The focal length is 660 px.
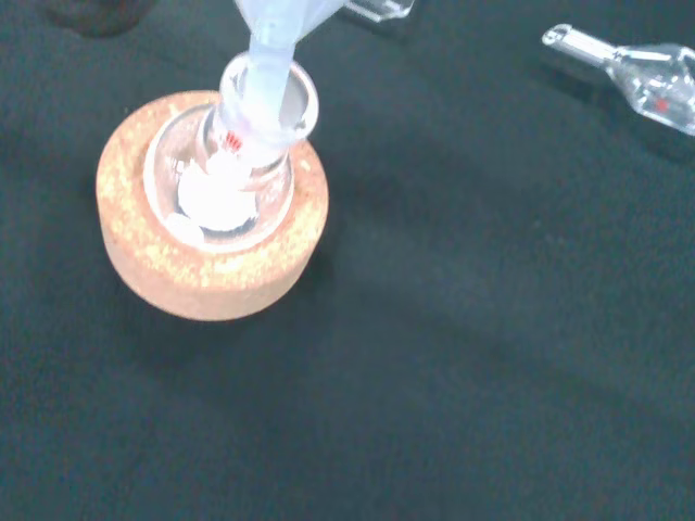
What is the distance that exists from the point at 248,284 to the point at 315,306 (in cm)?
4.1

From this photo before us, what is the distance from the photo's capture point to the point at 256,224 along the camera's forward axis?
224 millimetres

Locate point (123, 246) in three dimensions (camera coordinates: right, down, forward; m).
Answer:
(-0.073, -0.005, 0.214)

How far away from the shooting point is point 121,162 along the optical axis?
0.729 ft

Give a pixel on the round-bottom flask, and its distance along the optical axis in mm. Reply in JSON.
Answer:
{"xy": [234, 162], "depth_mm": 199}

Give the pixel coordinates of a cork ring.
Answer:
[205, 271]

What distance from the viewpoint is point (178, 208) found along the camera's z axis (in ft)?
0.710

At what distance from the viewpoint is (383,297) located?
0.870ft

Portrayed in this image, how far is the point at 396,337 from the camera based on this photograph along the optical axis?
0.260 meters

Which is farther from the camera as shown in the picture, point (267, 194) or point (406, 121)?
point (406, 121)

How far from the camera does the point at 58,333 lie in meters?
0.226

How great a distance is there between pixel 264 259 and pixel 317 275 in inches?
1.59

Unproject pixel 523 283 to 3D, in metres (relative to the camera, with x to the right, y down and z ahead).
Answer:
(0.075, 0.010, 0.286)

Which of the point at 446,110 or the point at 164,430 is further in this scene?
the point at 446,110

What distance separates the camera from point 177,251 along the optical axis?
0.216 metres

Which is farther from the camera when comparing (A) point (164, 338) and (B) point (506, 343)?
(B) point (506, 343)

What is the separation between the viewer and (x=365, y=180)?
0.285m

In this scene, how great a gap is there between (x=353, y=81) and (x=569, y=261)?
0.417ft

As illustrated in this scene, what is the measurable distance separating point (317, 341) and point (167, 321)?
0.180ft
